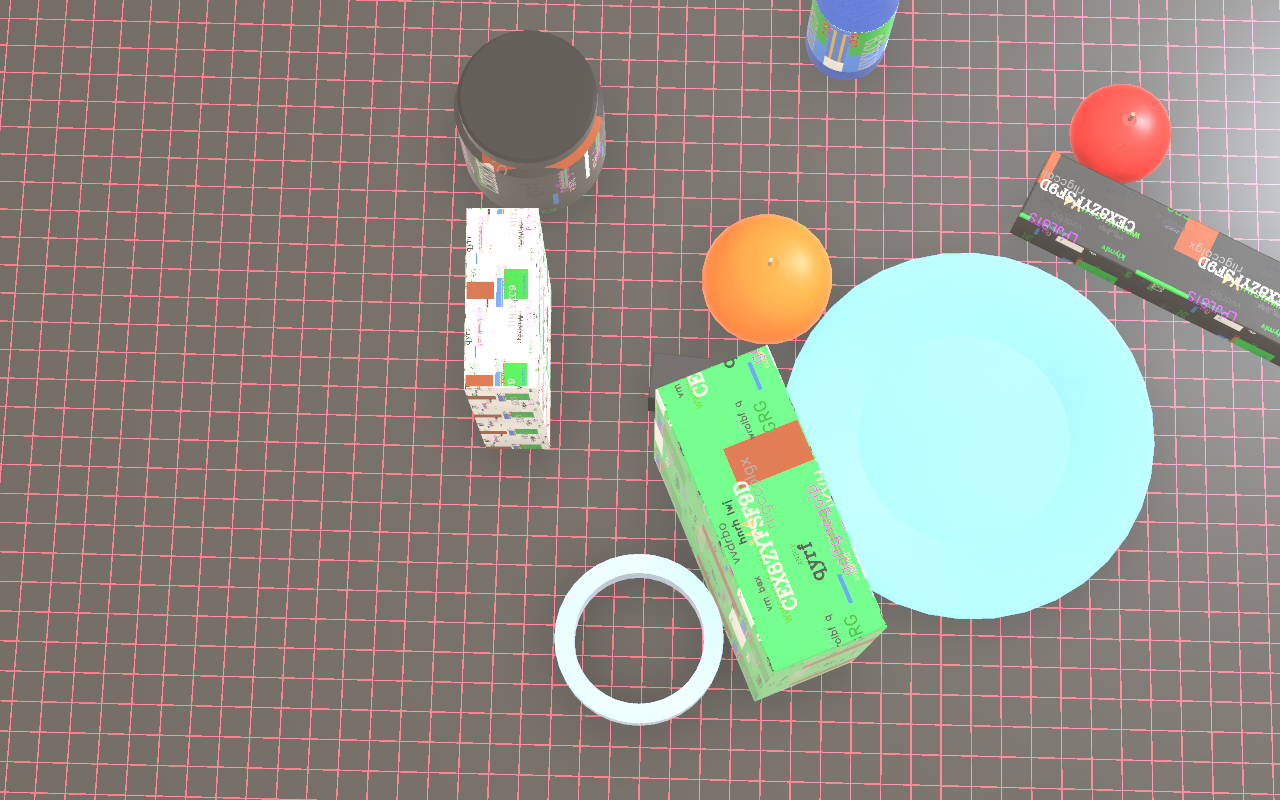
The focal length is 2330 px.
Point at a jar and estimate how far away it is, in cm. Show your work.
Position in the image: (531, 121)
Opposite edges: (457, 127), (604, 117)
Apparent size = √((604 − 457)² + (127 − 117)²) = 147 px
Actual size ≈ 8.6 cm
Distance = focal length × actual size / apparent size = 2330 × 8.6 / 147 = 136.3 cm
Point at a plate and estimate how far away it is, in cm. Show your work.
Position in the image: (975, 433)
Opposite edges: (912, 260), (1056, 599)
Apparent size = √((1056 − 912)² + (599 − 260)²) = 368 px
Actual size ≈ 21.9 cm
Distance = focal length × actual size / apparent size = 2330 × 21.9 / 368 = 138.7 cm
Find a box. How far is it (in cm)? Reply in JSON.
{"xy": [762, 524], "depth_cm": 118.2}
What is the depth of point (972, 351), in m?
1.404
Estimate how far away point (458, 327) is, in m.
1.412
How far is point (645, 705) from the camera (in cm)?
134.3
